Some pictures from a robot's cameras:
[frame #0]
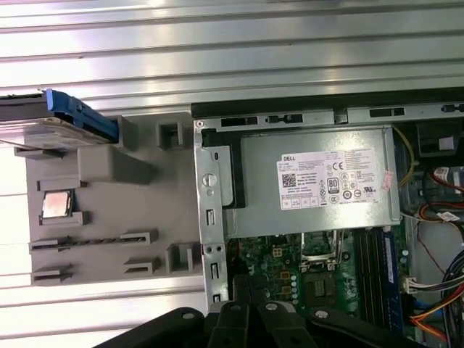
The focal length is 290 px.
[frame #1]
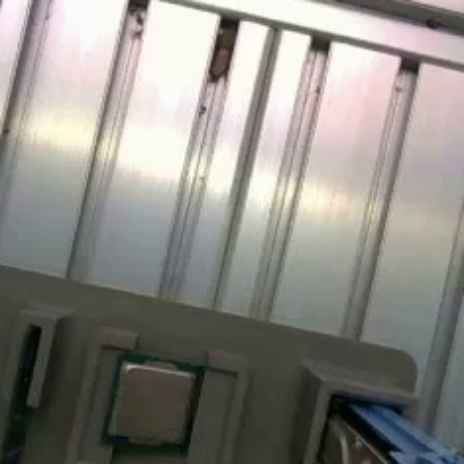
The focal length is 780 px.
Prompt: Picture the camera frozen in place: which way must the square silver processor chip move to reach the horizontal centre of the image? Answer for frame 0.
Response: Right

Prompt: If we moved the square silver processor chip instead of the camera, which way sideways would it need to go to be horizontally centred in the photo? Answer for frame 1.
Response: Right

